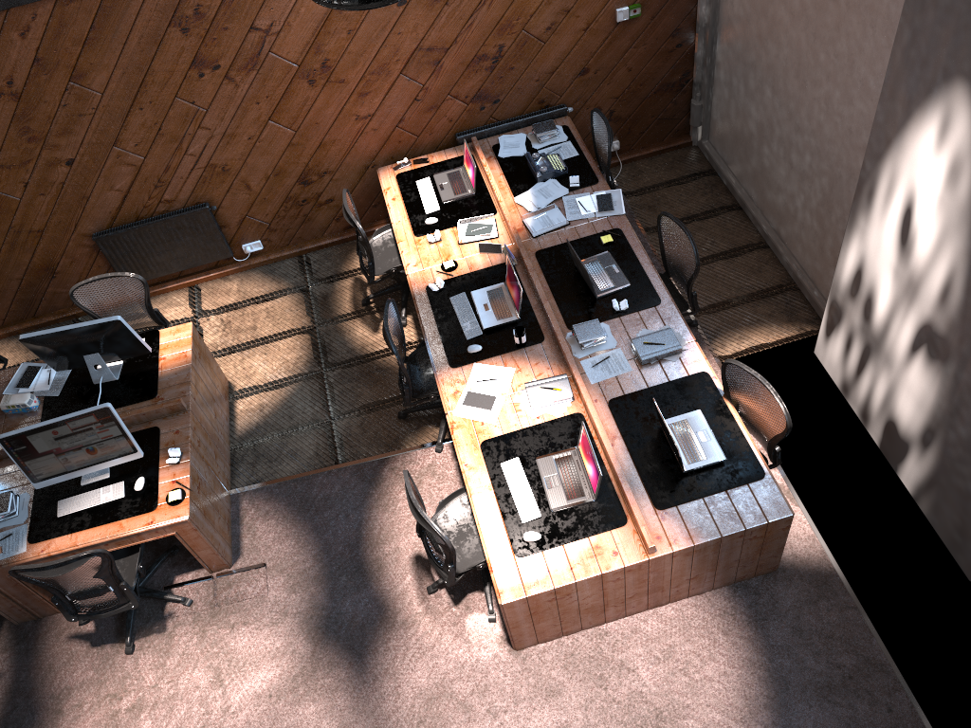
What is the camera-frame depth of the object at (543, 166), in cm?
685.9
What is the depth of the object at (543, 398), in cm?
545.8
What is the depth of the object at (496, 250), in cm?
634.2
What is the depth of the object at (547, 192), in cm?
671.1
